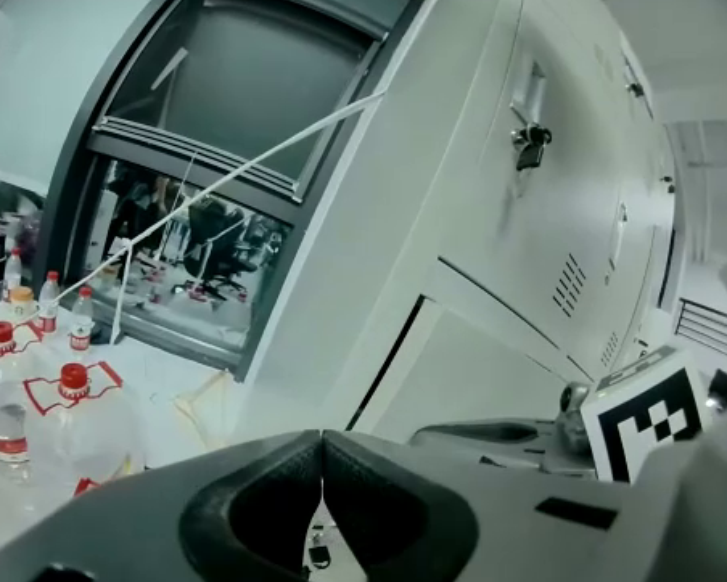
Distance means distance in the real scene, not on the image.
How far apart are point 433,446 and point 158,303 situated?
117.5 cm

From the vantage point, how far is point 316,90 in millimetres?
799

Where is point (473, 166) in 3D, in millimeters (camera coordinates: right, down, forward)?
(90, -99, 181)

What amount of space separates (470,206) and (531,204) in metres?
0.082

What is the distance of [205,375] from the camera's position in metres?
0.726

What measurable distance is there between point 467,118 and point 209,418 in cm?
83.4

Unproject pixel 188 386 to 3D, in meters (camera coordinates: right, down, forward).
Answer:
(-0.565, 0.315, 0.631)

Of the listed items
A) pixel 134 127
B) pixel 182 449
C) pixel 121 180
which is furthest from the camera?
pixel 121 180

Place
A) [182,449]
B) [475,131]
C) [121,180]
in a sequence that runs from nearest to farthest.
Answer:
[475,131] → [182,449] → [121,180]

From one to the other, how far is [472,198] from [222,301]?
1.031 m

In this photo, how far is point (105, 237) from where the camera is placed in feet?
2.209

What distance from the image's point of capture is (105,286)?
73.0cm

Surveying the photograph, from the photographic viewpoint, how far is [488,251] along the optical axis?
0.663ft

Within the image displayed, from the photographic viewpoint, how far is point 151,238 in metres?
0.773

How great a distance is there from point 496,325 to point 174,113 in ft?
3.944

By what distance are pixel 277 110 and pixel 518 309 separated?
1004 millimetres

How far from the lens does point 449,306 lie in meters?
0.199

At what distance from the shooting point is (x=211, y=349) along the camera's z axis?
32.64 inches

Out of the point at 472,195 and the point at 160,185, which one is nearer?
the point at 472,195

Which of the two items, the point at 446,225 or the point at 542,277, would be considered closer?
the point at 446,225

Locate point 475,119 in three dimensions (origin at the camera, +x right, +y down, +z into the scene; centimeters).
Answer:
(9.6, -14.0, 17.5)

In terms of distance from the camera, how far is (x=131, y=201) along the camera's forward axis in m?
0.683

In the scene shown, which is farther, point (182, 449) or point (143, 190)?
point (143, 190)
